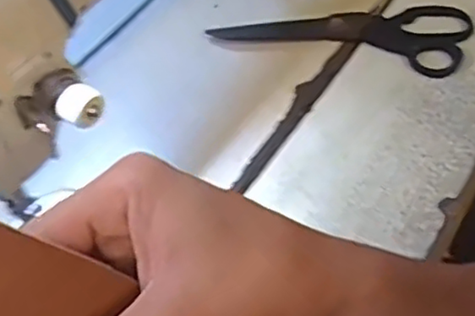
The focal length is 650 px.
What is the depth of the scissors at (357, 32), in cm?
49.8
